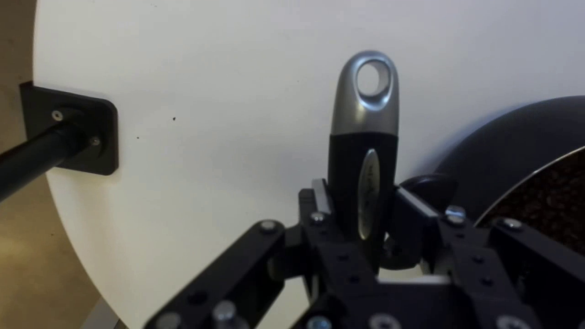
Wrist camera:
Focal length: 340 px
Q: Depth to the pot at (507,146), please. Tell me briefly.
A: Estimated at 251 mm.
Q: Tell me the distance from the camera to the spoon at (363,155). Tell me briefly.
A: 143 mm, roughly.
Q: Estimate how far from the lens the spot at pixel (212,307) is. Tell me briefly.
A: It's about 85 mm away.
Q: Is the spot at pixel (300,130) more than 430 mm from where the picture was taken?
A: no
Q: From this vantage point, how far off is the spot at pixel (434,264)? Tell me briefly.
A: The camera is 104 mm from the spot at pixel (434,264).
